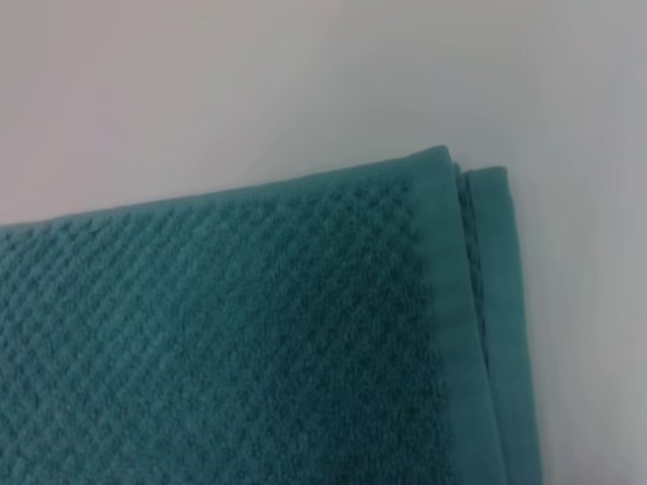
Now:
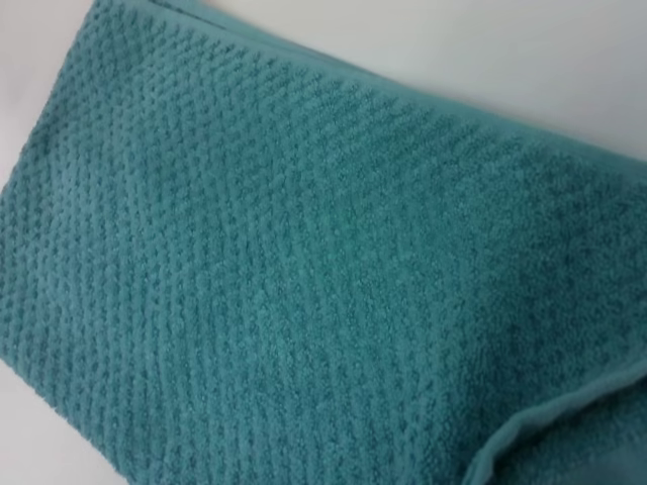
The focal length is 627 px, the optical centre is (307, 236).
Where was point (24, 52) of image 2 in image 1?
out of view
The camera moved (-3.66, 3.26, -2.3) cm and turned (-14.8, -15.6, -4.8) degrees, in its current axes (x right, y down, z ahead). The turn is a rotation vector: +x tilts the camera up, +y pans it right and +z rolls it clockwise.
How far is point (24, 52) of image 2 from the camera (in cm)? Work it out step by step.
Match in image 1: out of view, so can't triangulate
Depth: about 26.3 cm
